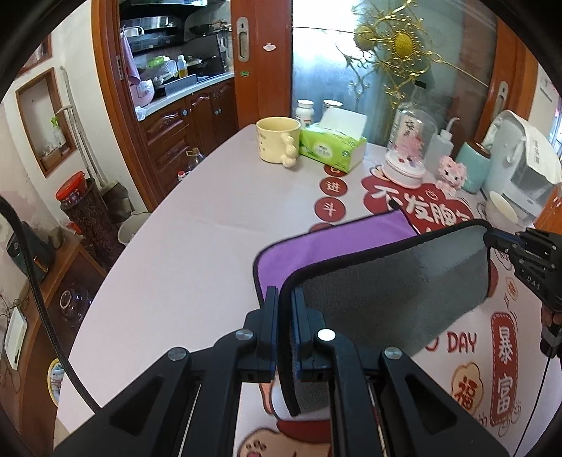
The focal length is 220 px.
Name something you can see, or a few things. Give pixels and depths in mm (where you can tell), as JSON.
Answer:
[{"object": "yellow mug", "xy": [277, 144], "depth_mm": 409}, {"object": "round table", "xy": [193, 245], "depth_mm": 313}, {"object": "white appliance", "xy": [520, 165]}, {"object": "towel", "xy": [386, 281], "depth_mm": 149}, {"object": "green tissue box", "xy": [331, 147], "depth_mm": 417}]

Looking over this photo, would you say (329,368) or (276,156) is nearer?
(329,368)

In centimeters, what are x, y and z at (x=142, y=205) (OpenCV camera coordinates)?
(-86.7, -20.5, 116.2)

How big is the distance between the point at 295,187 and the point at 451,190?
0.404 meters

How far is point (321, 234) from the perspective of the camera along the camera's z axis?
0.320 meters

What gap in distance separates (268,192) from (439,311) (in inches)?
13.08

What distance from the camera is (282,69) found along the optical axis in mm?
477

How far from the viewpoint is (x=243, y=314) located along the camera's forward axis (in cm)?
24.7

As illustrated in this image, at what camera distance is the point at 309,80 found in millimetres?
505

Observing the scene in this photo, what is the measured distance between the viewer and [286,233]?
0.329 metres

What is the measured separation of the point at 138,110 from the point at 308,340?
4.114 feet

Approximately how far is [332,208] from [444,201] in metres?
0.303

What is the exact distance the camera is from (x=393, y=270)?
0.499ft

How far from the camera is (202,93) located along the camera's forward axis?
1280 mm

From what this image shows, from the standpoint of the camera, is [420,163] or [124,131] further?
[124,131]

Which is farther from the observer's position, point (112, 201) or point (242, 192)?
point (112, 201)

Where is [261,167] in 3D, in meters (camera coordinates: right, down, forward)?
(-0.038, -0.152, 0.447)

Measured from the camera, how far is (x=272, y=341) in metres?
0.075
